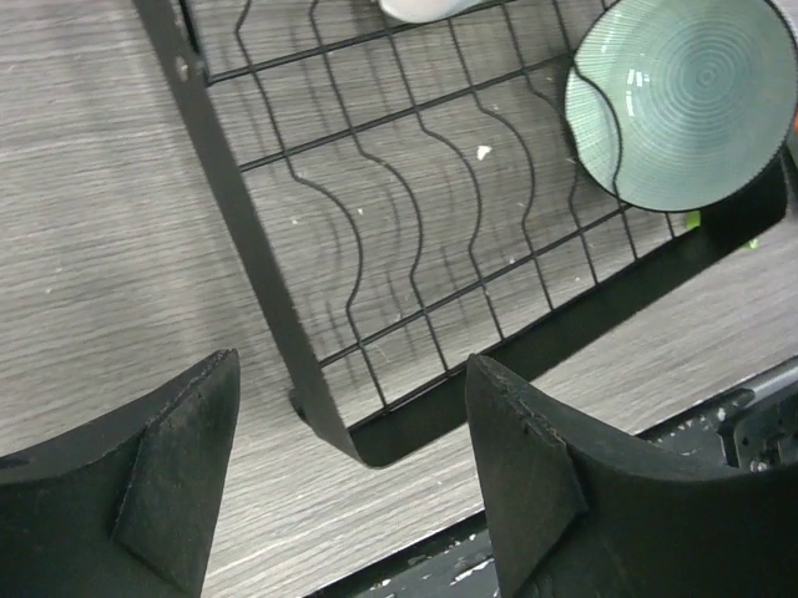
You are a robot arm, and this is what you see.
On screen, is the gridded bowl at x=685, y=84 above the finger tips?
Yes
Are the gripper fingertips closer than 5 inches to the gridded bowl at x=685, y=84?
No
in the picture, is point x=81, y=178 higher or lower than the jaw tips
Higher
